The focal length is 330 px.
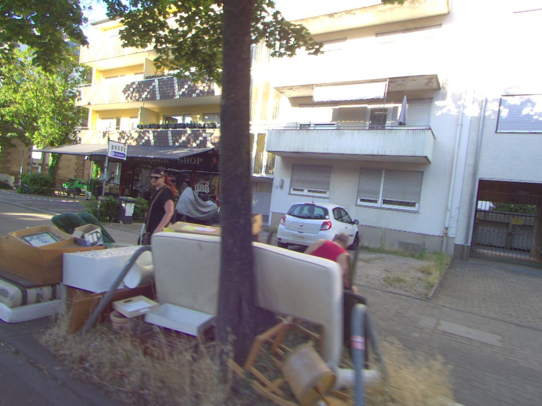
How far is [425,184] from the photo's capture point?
12576mm

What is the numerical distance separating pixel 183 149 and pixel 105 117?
10559 millimetres

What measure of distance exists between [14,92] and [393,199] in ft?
86.5

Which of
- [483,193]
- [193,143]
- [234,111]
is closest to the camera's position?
[234,111]

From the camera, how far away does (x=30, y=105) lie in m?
23.7

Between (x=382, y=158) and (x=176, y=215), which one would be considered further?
(x=382, y=158)

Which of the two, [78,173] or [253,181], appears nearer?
[253,181]

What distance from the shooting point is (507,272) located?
405 inches

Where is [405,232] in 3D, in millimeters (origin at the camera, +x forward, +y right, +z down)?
(12890, 5251, 1110)

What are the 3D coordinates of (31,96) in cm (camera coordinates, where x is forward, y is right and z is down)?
(2287, -1592, -684)

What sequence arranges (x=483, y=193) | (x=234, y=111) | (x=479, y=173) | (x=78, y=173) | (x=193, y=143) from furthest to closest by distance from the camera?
1. (x=78, y=173)
2. (x=193, y=143)
3. (x=483, y=193)
4. (x=479, y=173)
5. (x=234, y=111)

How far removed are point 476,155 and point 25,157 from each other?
35512mm

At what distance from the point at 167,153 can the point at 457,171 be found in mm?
12351

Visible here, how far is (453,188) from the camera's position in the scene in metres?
12.0

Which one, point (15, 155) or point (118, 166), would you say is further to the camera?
point (15, 155)

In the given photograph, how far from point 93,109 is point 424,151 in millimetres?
21971

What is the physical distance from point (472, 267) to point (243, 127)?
414 inches

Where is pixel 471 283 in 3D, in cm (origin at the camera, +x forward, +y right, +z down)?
(786, 481, 187)

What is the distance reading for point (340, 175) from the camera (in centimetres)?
1438

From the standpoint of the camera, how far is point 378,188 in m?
13.5

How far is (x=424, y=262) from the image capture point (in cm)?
1060

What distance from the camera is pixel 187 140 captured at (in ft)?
56.8

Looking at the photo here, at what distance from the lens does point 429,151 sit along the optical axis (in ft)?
38.0
